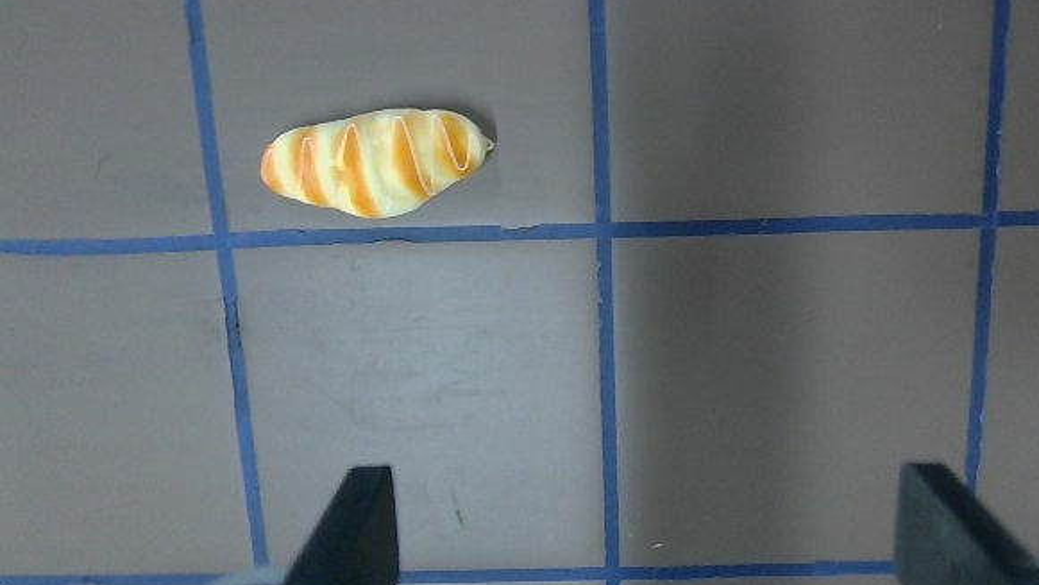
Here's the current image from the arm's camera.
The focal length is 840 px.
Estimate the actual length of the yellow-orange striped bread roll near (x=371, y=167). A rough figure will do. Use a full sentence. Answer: Measured along its longest side, the yellow-orange striped bread roll near (x=371, y=167) is about 14 centimeters.
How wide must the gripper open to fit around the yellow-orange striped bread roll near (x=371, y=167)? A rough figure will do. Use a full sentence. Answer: Side to side, the width of the yellow-orange striped bread roll near (x=371, y=167) is about 6 centimeters.
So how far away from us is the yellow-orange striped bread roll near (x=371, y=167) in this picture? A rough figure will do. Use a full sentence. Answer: The z-distance from the camera to the yellow-orange striped bread roll near (x=371, y=167) is 48 centimeters.
